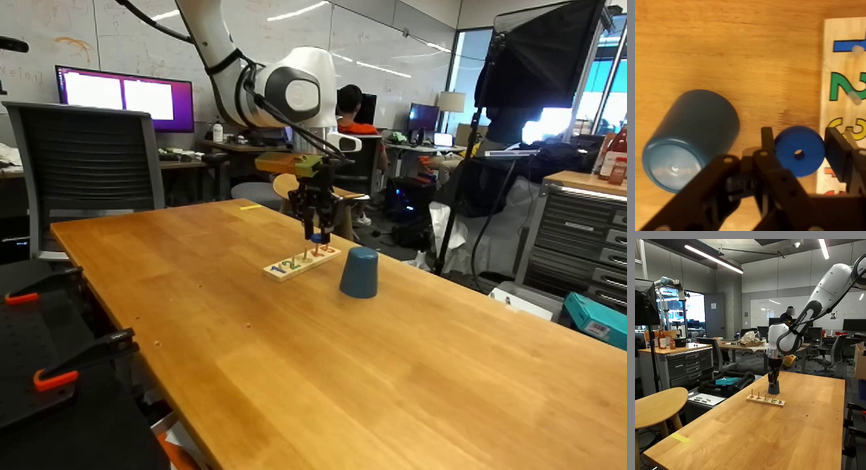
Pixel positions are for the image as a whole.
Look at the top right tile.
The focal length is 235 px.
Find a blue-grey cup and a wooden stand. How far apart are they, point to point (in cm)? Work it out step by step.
Blue-grey cup: pixel (691, 125), depth ≈ 19.2 cm
Wooden stand: pixel (849, 64), depth ≈ 22.0 cm
Difference across the image ≈ 15.0 cm
Depth difference = 22.0 - 19.2 = 2.8 cm
Straight-line distance = √(difference across the image² + depth difference²) = √(15.0² + 2.8²) = 15.3 cm
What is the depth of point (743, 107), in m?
0.250
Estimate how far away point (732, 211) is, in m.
0.116
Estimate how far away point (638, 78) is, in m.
0.248
